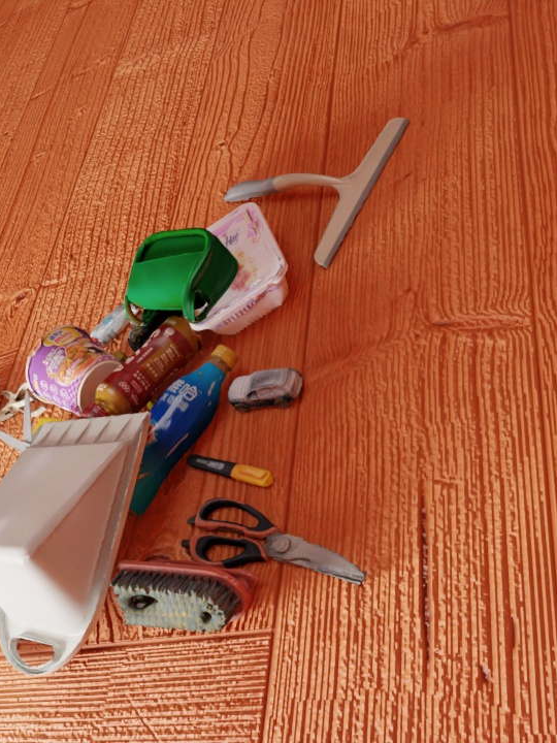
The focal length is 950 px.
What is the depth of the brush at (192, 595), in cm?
92.6
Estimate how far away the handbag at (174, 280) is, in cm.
114.3
